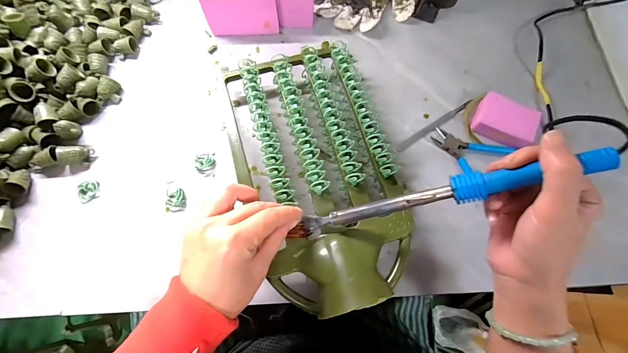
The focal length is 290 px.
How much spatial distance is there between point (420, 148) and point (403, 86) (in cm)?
10.8

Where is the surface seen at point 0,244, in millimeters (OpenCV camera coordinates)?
(-381, 82, 356)

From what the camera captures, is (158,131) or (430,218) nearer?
(430,218)

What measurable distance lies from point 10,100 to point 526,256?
0.597 m

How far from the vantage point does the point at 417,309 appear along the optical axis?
18.80 inches

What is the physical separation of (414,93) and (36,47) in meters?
0.545

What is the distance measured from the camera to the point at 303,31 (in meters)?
0.478

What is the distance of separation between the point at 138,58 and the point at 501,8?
0.611 meters

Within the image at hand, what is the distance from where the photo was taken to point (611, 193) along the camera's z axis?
1.312ft

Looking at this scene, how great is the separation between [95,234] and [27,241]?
0.082 metres

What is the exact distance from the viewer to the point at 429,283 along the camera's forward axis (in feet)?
1.123

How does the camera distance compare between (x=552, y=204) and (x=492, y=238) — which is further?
(x=492, y=238)

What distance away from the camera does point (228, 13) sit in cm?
43.9

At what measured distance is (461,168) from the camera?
1.293 ft

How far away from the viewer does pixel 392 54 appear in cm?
47.0

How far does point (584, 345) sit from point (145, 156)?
0.932 meters

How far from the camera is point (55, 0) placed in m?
0.468

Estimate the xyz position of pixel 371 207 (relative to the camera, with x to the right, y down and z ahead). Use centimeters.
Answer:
(5.7, 3.0, 28.8)

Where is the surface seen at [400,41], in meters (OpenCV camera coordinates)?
(0.143, -0.223, 0.484)

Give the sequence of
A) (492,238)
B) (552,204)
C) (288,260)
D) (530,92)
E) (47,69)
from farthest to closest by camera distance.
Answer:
(530,92)
(47,69)
(288,260)
(492,238)
(552,204)

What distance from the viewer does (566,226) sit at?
0.224 meters

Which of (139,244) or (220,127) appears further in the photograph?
(220,127)

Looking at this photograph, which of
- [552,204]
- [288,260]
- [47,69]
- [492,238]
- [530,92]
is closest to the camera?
[552,204]
